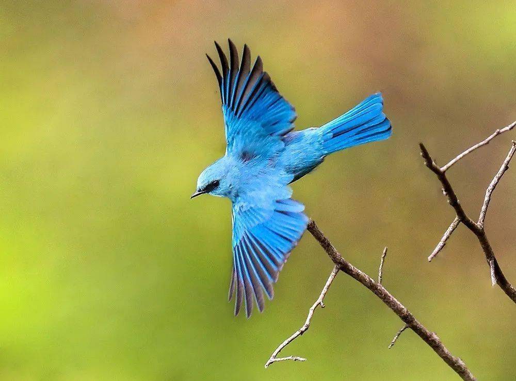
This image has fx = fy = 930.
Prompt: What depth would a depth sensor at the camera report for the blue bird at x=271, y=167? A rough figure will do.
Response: The depth is 758 mm.

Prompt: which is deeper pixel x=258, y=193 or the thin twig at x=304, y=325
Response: Pixel x=258, y=193 is the more distant one.

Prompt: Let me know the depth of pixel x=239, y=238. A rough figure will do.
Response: Approximately 769 mm.

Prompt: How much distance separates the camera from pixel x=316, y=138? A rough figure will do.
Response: I'd estimate 762 mm.

